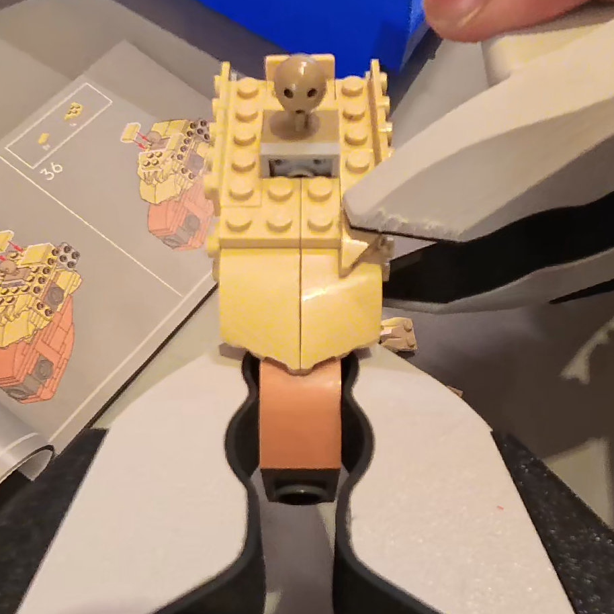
Is it more than 11 centimetres from the camera to point 608,405? Write 1 for yes and 0 for no. -> 1
How much further from the camera does point 107,357 appear to be than point 421,560? Write numbers in words. -> seventeen centimetres
Does point 78,5 or point 381,84 sit farther from the camera? -> point 78,5
Please identify which of point 174,277 and point 67,77 is nearest the camera. -> point 174,277
